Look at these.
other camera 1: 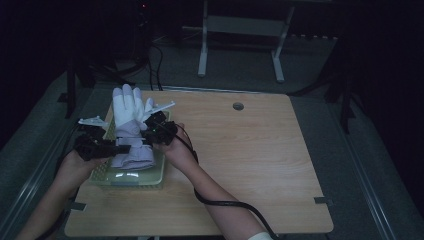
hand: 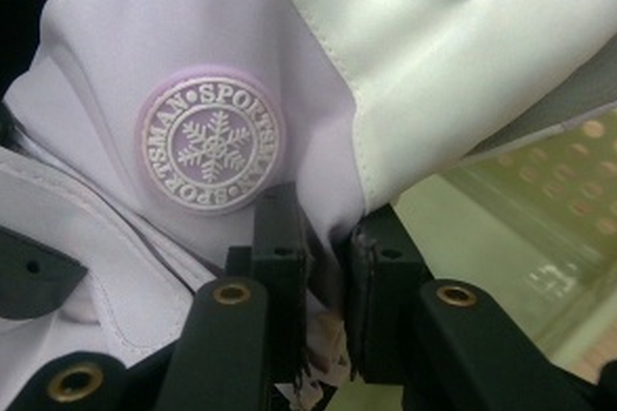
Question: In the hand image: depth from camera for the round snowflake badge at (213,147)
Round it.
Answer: I'd say 9 centimeters.

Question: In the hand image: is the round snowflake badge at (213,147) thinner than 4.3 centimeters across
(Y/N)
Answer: Y.

